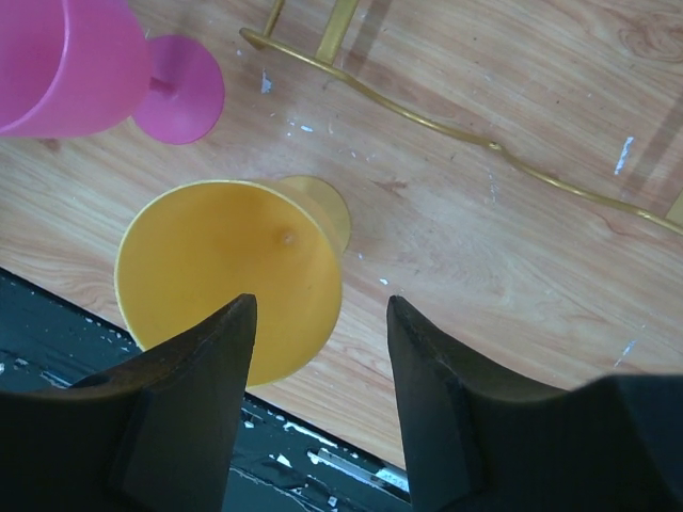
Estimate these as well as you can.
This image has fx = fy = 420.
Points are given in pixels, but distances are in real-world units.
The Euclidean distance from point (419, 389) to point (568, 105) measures 26.5 cm.
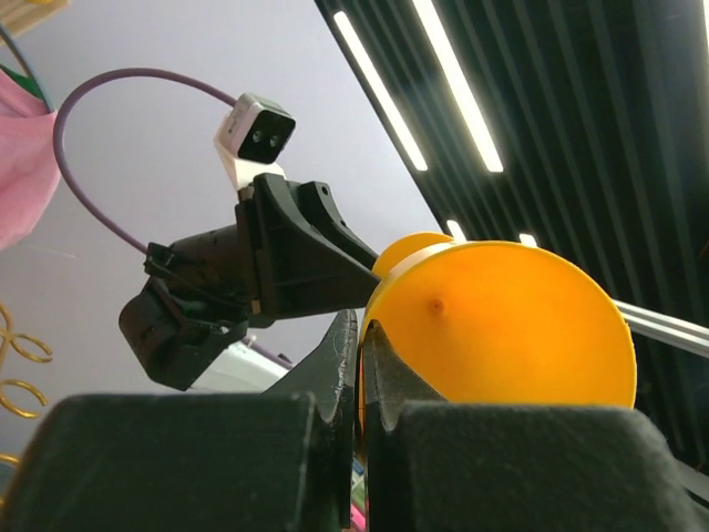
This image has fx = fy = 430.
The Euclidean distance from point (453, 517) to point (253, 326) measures 42.5 cm.
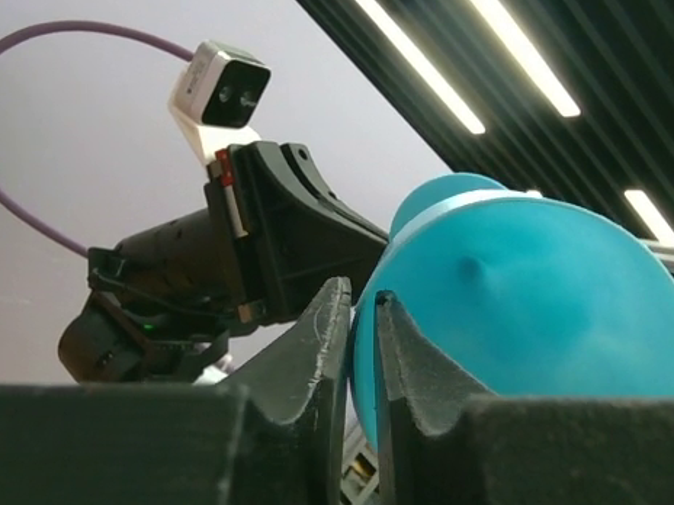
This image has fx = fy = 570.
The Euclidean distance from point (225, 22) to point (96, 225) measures 35.8 cm.
